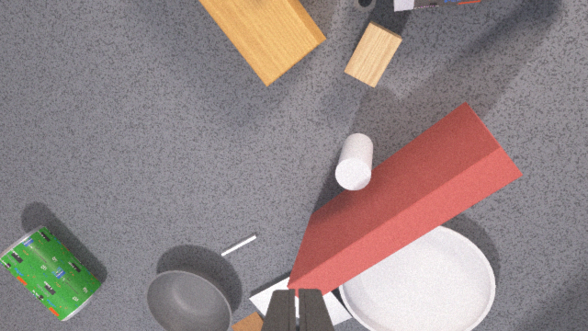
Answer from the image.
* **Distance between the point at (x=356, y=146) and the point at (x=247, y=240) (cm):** 19.7
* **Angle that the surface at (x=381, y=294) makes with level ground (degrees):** 0
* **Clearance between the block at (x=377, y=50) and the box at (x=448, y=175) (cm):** 7.1
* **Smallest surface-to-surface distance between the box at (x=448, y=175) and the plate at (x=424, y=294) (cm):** 2.4
